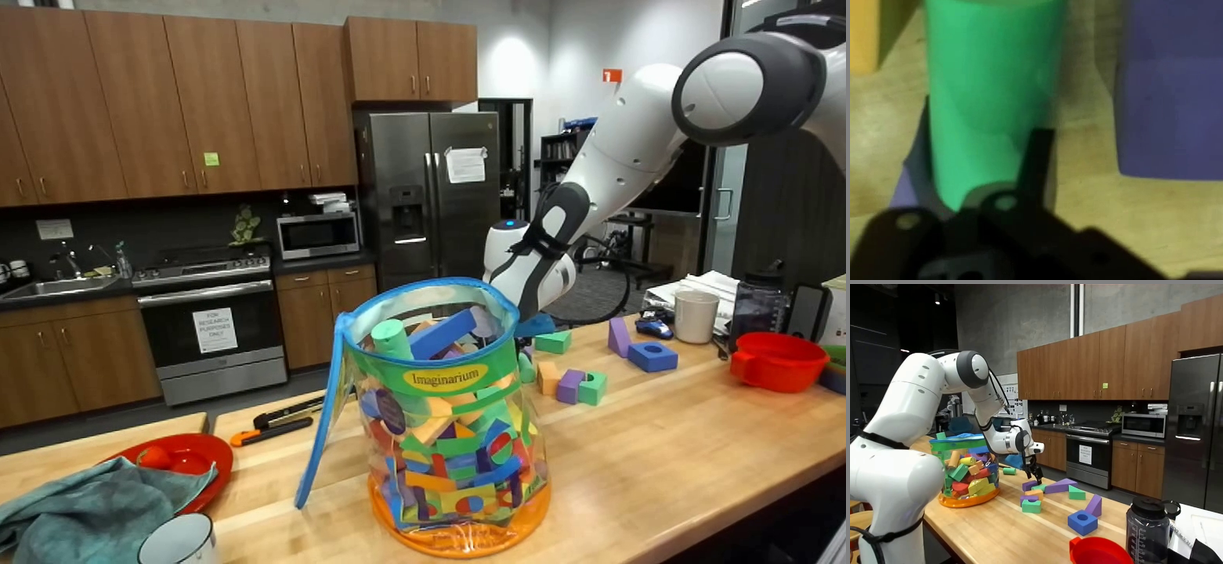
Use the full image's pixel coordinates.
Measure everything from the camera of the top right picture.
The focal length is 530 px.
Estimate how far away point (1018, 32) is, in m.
0.131
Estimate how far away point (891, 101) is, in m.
0.184
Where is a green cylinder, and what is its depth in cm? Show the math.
Pixel: (992, 70)
Edges: (928, 84), (1058, 78)
Size in pixels = √((1058 − 928)² + (84 − 78)²) = 130 px
Real size ≈ 3.5 cm
Distance = focal length × real size / size in pixels = 530 × 3.5 / 130 = 14.3 cm
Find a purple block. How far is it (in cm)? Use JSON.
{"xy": [1199, 41], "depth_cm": 12.8}
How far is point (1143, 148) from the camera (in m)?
0.147
